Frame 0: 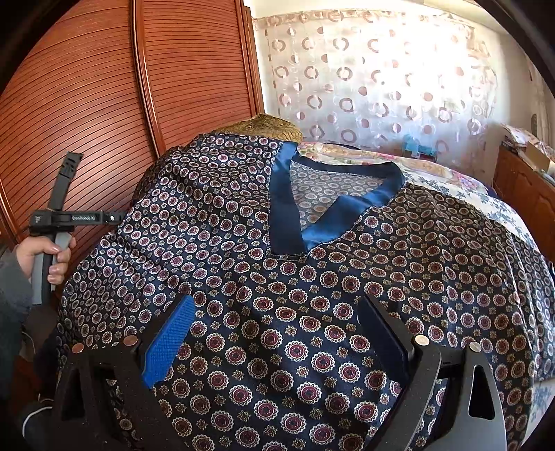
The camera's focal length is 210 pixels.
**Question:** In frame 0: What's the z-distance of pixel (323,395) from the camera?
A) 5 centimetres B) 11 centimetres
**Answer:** B)

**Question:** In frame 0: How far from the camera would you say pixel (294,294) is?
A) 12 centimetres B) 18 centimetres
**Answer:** B)

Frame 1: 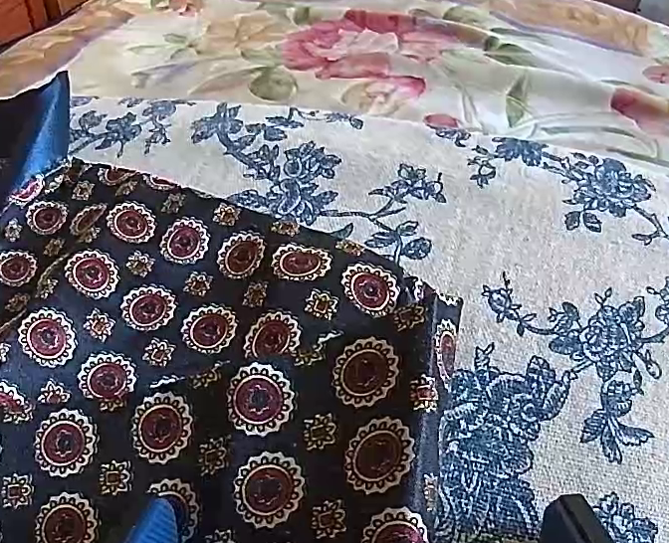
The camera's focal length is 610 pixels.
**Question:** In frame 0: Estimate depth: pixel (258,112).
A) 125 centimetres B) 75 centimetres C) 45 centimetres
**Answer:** A)

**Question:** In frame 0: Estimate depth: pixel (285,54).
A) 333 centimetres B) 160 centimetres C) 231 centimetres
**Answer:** B)

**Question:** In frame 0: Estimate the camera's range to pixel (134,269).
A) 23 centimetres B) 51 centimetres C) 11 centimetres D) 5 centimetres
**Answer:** A)

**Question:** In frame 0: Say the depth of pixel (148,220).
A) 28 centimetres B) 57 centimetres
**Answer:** A)

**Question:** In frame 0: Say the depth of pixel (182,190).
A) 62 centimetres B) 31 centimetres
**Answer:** B)

